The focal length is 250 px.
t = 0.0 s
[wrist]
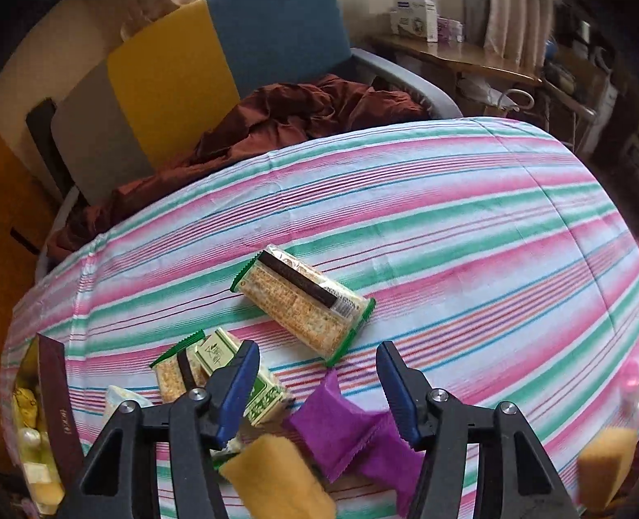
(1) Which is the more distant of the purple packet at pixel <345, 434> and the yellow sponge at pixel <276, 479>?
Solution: the purple packet
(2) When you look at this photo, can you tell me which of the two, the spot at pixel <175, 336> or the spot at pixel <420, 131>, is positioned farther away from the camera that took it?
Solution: the spot at pixel <420, 131>
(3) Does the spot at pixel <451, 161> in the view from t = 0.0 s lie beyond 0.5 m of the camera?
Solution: no
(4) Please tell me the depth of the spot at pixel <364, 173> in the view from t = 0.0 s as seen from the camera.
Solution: 0.263 m
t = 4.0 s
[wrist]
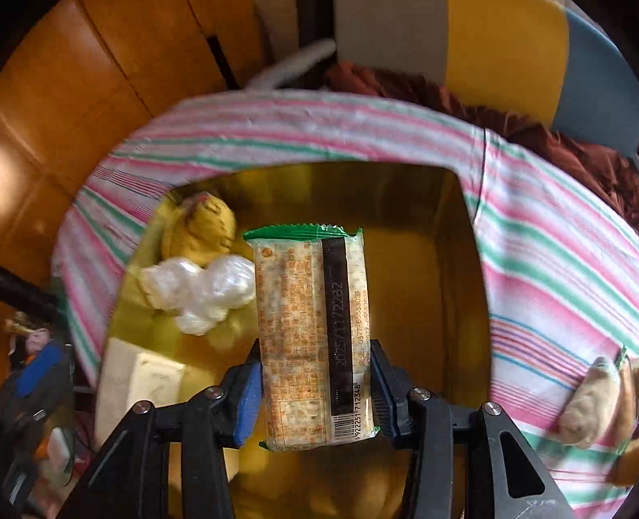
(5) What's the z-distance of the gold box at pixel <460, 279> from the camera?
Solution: 0.157 m
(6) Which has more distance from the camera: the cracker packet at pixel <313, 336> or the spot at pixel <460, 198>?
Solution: the spot at pixel <460, 198>
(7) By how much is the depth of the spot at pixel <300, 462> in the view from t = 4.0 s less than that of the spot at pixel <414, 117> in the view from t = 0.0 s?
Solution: 0.263 m
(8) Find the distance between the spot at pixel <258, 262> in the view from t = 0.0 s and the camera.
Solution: 0.200 m
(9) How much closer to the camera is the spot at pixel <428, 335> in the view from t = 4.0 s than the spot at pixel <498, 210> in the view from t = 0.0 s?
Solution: 0.058 m
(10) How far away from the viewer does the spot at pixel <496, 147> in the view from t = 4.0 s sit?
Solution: 0.237 m
